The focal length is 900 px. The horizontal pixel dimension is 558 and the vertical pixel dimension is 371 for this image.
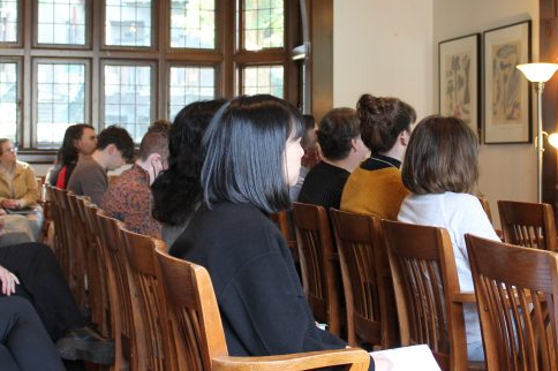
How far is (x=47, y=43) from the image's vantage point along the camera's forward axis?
10251mm

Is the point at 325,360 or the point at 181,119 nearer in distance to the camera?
the point at 325,360

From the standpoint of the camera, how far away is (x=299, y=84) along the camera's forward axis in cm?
1020

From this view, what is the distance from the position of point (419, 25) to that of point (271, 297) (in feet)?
23.7

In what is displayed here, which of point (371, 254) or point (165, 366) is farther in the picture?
point (371, 254)

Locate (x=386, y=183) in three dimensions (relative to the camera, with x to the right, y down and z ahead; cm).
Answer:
(44, -1, 366)

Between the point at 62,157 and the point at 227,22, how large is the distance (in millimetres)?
3863

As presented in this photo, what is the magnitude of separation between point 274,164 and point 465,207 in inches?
45.4

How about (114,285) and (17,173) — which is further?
(17,173)

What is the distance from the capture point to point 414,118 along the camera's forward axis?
4056mm

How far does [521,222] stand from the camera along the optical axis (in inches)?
145

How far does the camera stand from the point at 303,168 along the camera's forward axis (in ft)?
19.6

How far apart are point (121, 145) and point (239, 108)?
4.49 m

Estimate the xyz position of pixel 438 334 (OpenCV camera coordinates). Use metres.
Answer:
(0.50, 0.47, 2.83)

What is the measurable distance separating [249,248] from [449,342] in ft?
3.81

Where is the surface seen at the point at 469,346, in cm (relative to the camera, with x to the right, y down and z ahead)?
(59, 50, 278)

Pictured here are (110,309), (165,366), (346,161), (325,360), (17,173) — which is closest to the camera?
(325,360)

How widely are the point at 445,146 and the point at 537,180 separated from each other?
3766 mm

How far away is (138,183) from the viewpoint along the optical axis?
12.5 feet

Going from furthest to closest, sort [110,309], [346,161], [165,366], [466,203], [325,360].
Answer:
[346,161] → [110,309] → [466,203] → [165,366] → [325,360]

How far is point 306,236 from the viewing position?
4.06 metres

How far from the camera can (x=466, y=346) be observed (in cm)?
267

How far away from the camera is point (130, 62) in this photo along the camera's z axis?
1039cm
